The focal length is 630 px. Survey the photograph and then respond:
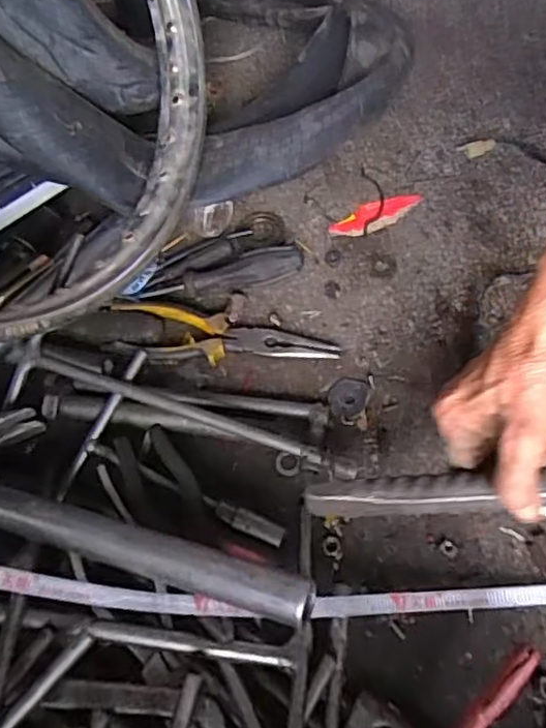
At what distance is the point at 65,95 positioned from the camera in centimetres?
51.7

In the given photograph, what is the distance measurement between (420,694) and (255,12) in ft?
2.313

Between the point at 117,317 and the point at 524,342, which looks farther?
the point at 117,317

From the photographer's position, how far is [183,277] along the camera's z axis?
564mm

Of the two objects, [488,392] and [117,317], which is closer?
[488,392]

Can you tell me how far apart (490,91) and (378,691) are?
575 millimetres

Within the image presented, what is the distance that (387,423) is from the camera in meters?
0.492

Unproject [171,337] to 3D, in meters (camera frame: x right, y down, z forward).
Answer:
(-0.085, -0.031, 0.559)

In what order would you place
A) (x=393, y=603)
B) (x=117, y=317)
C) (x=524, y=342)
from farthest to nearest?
1. (x=117, y=317)
2. (x=393, y=603)
3. (x=524, y=342)

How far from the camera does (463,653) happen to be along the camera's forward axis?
1.395ft

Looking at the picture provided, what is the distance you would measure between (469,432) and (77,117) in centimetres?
39.5

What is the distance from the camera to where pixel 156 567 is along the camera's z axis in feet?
1.321

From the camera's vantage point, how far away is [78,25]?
1.584ft

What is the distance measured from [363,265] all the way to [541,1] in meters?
0.482

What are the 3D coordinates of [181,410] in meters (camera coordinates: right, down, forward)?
(-0.065, 0.026, 0.490)

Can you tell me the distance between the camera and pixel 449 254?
1.834ft

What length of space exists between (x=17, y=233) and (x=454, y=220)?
0.409 meters

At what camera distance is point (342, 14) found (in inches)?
24.50

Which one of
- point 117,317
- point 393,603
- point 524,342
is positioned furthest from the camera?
point 117,317

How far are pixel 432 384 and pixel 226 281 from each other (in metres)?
0.195

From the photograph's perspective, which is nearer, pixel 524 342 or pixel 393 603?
pixel 524 342

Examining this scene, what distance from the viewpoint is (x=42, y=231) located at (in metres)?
0.598

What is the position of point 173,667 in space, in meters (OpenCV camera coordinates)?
(-0.056, 0.171, 0.427)
